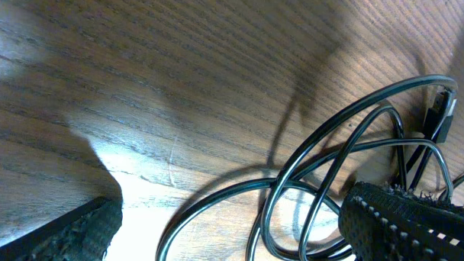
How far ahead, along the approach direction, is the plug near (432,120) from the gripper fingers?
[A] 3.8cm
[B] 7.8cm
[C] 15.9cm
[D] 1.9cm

[B] 7.8cm

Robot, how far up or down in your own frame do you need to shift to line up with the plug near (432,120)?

0.2cm up

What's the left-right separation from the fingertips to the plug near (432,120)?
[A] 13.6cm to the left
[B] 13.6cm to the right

[B] 13.6cm to the right

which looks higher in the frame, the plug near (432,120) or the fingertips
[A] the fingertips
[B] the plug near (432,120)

[B] the plug near (432,120)

